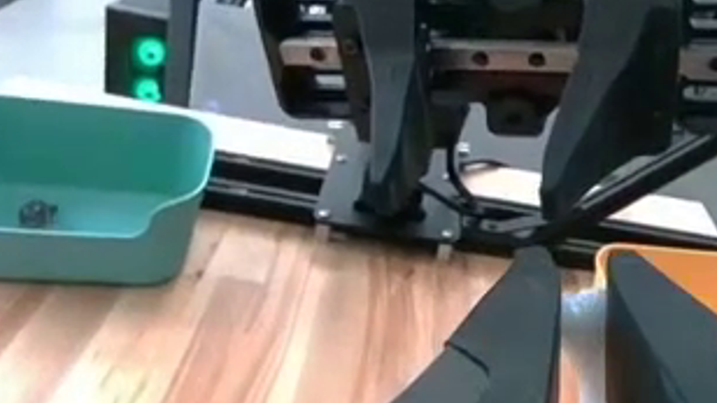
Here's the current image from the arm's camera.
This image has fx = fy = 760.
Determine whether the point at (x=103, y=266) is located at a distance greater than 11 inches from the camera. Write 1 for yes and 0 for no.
1

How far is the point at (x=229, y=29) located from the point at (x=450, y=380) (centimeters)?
164.9 centimeters.

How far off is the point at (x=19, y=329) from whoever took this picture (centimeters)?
54.1 centimeters.

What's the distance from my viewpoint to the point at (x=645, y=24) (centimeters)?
22.0 centimeters.

